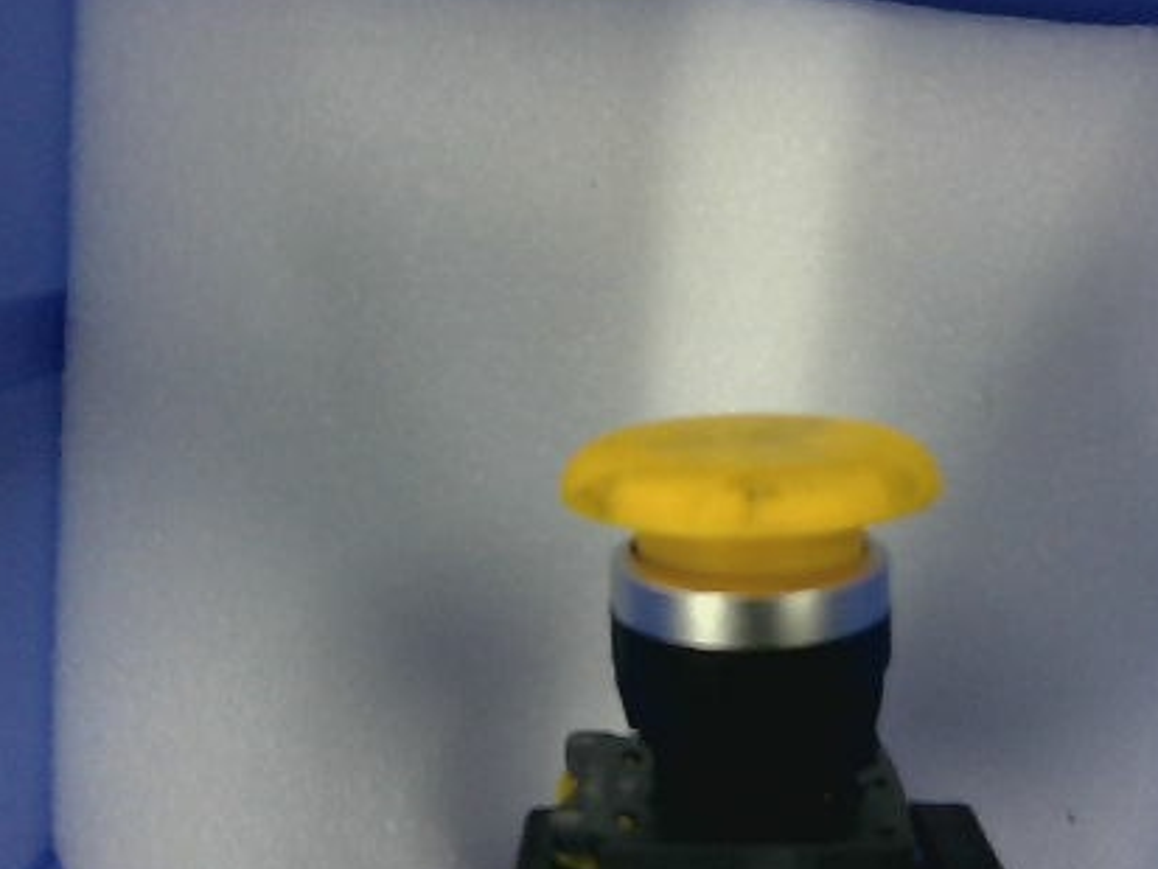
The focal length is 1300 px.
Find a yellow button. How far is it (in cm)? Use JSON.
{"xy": [736, 503], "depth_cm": 13.5}
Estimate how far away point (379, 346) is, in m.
0.186
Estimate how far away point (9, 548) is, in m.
0.173
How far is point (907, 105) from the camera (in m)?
0.185
